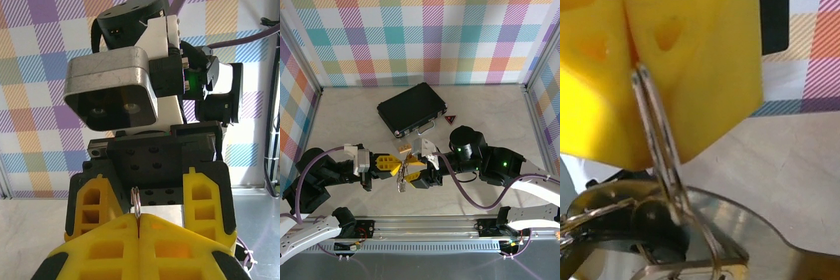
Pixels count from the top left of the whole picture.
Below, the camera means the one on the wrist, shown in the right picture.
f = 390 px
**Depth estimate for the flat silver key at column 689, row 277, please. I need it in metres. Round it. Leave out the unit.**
0.08

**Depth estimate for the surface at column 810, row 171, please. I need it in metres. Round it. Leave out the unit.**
0.62

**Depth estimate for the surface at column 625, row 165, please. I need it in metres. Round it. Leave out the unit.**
0.07

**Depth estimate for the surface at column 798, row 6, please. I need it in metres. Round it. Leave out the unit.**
0.64

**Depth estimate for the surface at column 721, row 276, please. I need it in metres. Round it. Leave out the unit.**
0.08

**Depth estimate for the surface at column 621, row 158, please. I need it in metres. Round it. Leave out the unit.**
0.07

